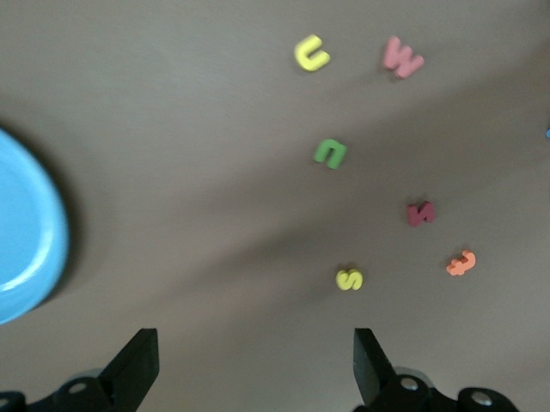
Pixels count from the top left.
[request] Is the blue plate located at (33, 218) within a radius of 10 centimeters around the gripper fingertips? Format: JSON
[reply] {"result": false}
